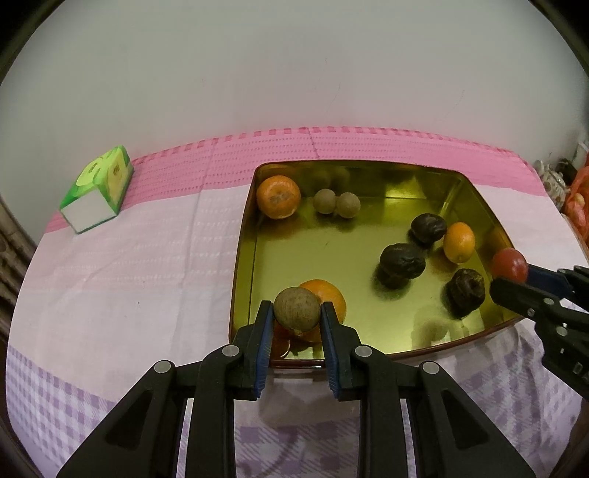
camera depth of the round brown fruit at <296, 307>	11.0 cm.
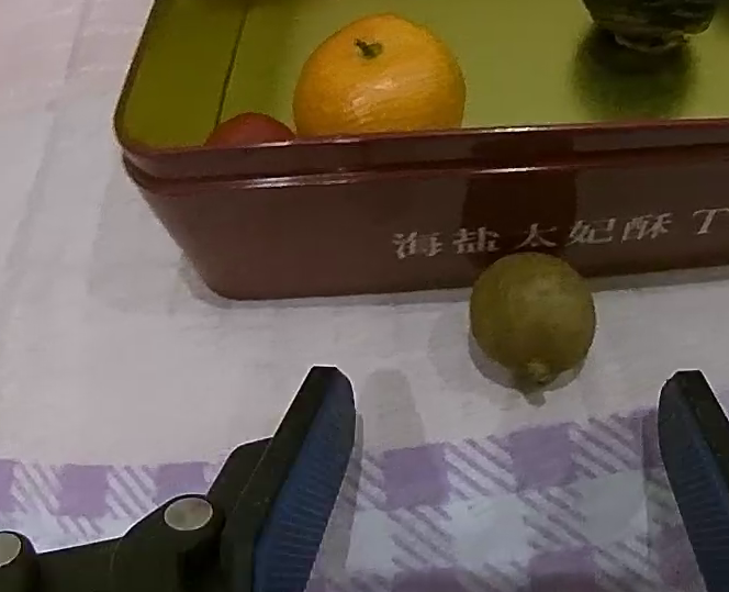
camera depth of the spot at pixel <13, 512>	14.4 cm.
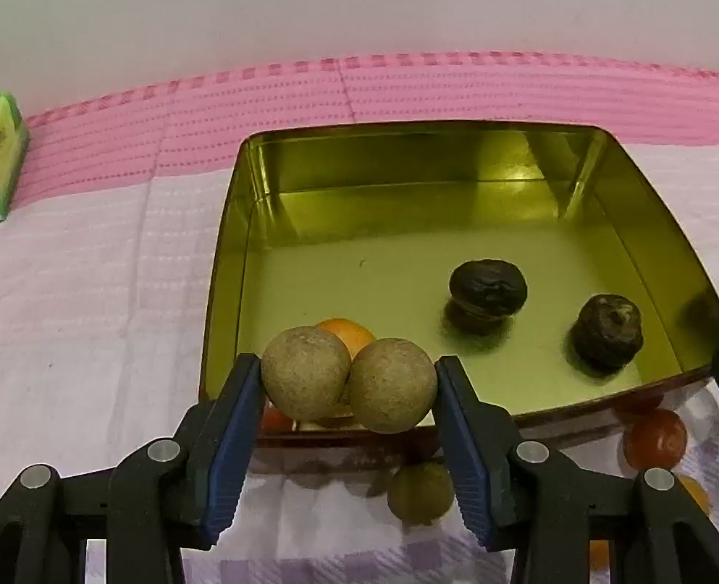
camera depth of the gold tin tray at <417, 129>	25.0 cm.
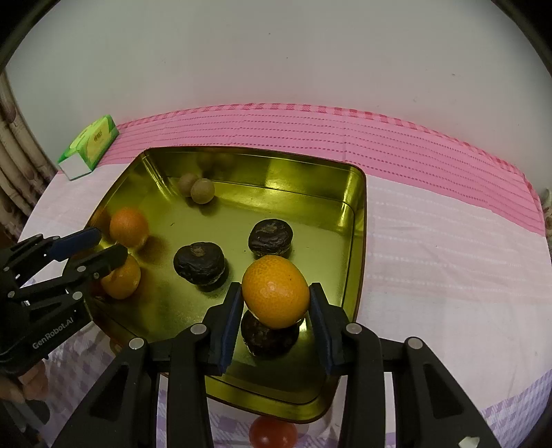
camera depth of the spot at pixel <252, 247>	15.6 cm.
